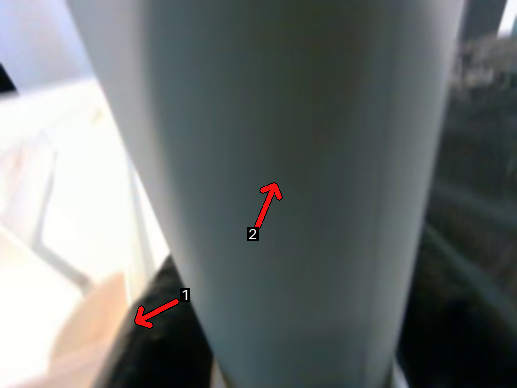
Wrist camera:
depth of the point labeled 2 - 4.8 cm
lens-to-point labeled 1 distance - 6.0 cm
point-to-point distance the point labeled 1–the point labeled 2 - 3.7 cm
